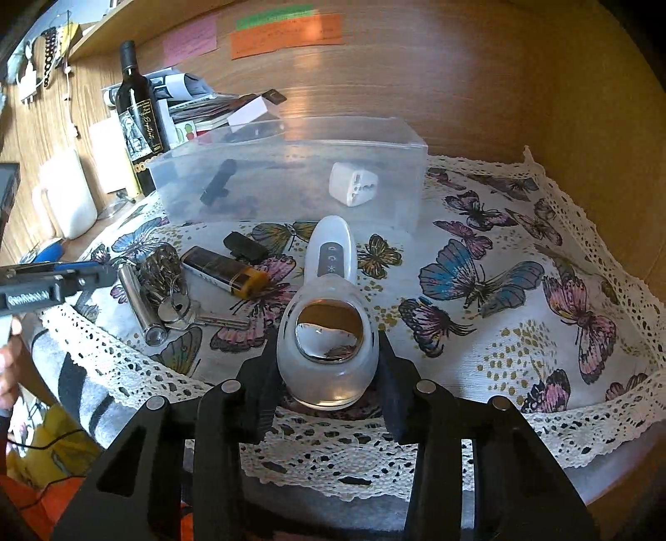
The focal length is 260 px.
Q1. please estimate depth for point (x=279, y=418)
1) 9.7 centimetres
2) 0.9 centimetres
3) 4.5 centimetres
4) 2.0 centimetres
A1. 1

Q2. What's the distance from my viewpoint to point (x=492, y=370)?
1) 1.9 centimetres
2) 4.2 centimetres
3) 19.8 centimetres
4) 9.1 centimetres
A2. 4

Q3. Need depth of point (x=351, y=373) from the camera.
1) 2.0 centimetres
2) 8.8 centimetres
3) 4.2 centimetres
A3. 2

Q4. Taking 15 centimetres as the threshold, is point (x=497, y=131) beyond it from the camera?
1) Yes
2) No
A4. 1

